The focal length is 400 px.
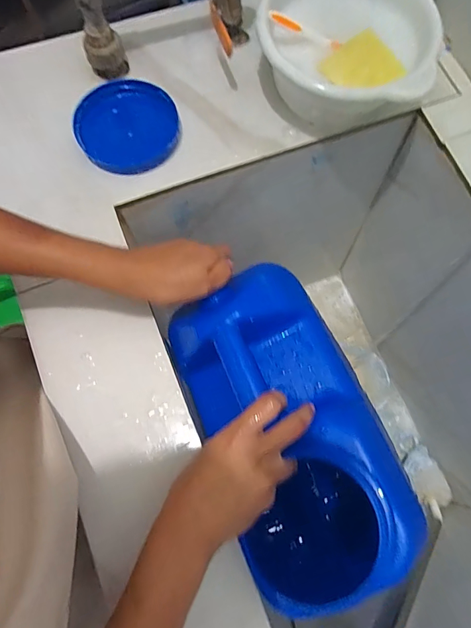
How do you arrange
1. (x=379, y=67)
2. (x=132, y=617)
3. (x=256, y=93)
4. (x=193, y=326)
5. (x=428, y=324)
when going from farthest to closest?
(x=428, y=324) → (x=256, y=93) → (x=379, y=67) → (x=193, y=326) → (x=132, y=617)

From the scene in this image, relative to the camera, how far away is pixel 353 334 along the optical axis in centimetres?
83.5

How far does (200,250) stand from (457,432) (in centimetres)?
62.3

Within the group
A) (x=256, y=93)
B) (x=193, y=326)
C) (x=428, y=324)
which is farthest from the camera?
(x=428, y=324)

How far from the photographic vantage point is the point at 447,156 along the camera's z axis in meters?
0.511

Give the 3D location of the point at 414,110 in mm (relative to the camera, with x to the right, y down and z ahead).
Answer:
(231, -260, 531)

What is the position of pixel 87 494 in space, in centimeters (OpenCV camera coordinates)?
(-14.3, 17.6, 37.7)

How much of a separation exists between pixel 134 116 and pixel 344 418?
43.6 centimetres

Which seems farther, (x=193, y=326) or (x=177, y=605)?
(x=193, y=326)

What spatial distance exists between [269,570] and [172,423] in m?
0.158

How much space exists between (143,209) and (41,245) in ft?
0.602

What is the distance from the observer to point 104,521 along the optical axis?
1.222 ft

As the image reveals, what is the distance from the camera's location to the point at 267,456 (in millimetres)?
312

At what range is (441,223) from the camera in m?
0.565

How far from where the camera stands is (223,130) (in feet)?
1.693

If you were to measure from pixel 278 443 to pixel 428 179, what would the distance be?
445 millimetres

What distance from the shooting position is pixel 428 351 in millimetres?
700

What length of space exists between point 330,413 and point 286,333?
0.318 feet

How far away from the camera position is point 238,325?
1.236ft

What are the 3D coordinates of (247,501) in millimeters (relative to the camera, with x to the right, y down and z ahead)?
(9, 142, 290)

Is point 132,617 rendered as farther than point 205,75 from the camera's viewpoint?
No

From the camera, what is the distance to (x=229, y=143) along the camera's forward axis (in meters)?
0.508
